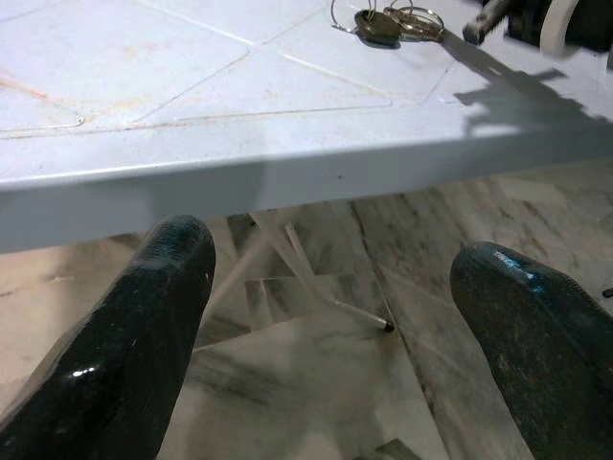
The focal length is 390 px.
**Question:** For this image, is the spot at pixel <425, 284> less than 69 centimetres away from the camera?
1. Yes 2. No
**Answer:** 2. No

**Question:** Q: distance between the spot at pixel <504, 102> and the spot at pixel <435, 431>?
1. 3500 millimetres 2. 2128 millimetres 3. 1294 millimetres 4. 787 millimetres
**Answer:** 4. 787 millimetres

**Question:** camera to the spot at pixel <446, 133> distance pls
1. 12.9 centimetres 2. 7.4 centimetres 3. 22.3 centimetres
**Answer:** 3. 22.3 centimetres

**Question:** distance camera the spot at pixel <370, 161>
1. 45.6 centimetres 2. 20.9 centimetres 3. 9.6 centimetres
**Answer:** 2. 20.9 centimetres

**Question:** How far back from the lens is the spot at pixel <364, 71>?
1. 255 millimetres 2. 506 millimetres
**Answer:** 1. 255 millimetres

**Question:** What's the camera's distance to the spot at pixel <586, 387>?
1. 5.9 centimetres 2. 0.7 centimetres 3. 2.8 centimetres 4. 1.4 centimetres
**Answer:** 1. 5.9 centimetres

